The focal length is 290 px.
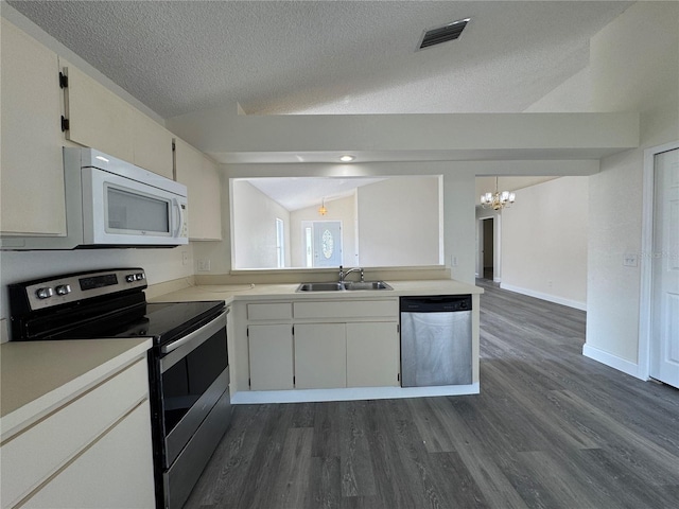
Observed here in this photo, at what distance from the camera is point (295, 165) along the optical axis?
283 centimetres

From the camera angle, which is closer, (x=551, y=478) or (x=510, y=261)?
(x=551, y=478)

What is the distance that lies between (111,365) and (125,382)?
132 mm

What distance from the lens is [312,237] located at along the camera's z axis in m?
9.21

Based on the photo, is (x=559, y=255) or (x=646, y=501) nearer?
(x=646, y=501)

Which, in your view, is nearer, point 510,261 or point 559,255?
point 559,255

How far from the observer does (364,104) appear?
3264 mm

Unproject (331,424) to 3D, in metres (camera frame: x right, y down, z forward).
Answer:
(-0.06, 1.21, 2.08)

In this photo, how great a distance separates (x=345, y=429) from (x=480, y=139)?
2502 millimetres

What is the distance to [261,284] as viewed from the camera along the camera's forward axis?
2820 mm

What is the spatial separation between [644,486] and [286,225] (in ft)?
26.2

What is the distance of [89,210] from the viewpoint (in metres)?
1.17

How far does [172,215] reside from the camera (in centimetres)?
176

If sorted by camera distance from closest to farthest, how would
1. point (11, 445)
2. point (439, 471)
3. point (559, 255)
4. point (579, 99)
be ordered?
1. point (11, 445)
2. point (439, 471)
3. point (579, 99)
4. point (559, 255)

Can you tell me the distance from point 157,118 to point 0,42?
1.53 meters

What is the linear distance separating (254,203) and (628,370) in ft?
16.1

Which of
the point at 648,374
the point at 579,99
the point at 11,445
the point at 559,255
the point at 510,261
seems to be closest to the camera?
the point at 11,445

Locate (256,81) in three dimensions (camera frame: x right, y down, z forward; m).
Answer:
(-0.63, -1.32, 2.22)

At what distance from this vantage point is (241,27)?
5.48 ft

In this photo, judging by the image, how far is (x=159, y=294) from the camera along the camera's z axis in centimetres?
224

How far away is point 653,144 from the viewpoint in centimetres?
251

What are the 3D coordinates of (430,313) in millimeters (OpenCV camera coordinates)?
(724, 470, 2334)

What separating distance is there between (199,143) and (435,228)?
5.11m
